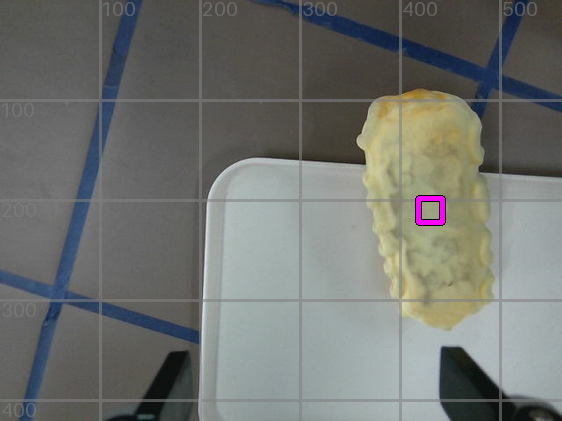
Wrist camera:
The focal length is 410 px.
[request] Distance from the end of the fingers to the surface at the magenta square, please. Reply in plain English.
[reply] Roughly 118 mm.
